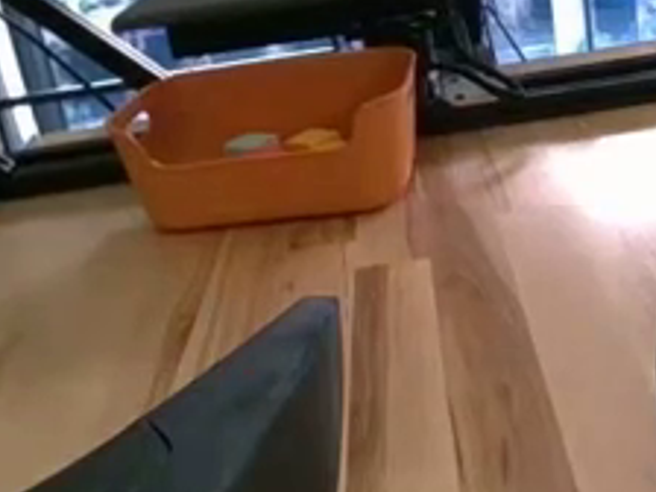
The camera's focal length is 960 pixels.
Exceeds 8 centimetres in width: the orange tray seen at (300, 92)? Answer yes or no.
yes
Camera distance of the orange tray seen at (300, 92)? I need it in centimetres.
Roughly 72.0 centimetres from the viewpoint.
